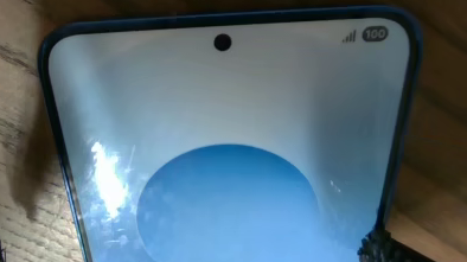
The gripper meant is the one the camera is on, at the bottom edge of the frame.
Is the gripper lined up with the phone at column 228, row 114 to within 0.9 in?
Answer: no
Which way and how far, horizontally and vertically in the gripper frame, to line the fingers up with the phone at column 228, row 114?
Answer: right by 0.5 in / up by 1.4 in
